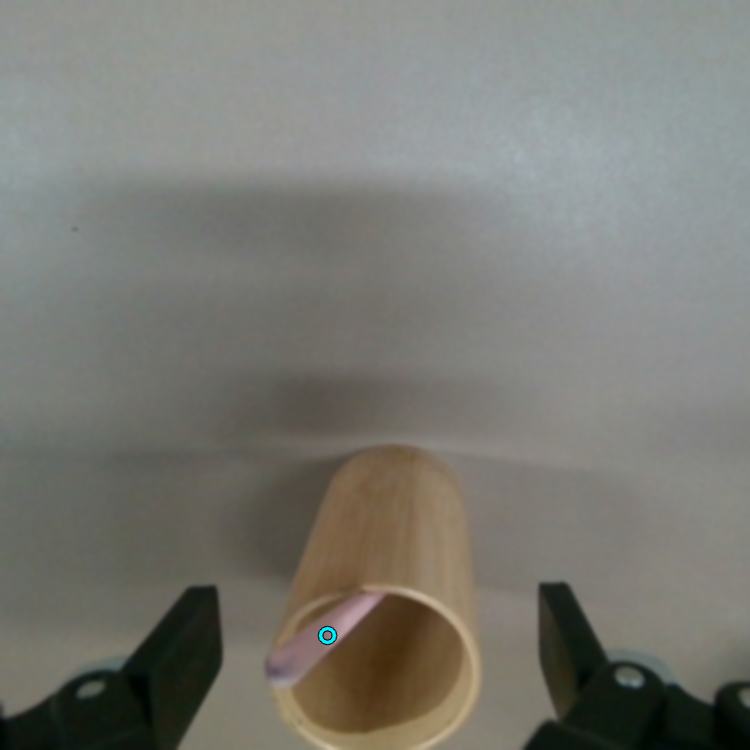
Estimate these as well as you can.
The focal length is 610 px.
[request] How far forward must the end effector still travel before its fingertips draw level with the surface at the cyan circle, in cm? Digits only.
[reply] 4.7
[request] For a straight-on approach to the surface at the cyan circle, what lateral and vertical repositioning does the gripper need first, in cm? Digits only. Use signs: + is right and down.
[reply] -2.2, 3.8
